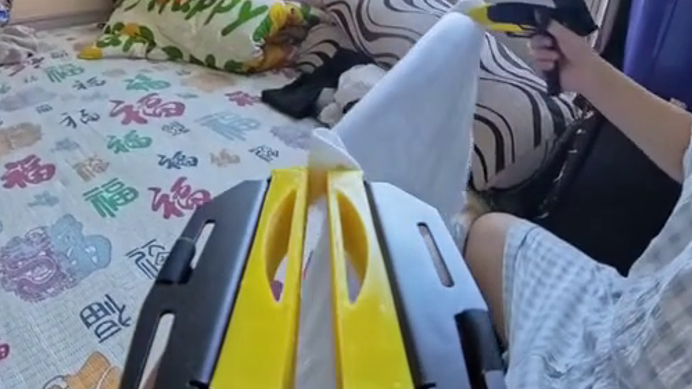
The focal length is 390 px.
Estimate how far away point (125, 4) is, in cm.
166.2
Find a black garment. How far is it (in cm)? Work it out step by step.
Position in the image: (297, 98)
Edge pixels: (277, 110), (369, 58)
Span in the image = sqrt((369 - 277)^2 + (110 - 58)^2) = 106 px
Real span: about 33.3 cm
Depth = focal length * real span / span in the image = 390 * 33.3 / 106 = 122.5 cm
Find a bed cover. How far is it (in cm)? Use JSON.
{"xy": [38, 204], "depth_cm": 64.5}
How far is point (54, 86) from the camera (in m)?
1.135
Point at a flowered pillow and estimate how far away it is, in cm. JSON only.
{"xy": [154, 20], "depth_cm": 154.0}
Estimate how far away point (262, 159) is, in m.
0.916
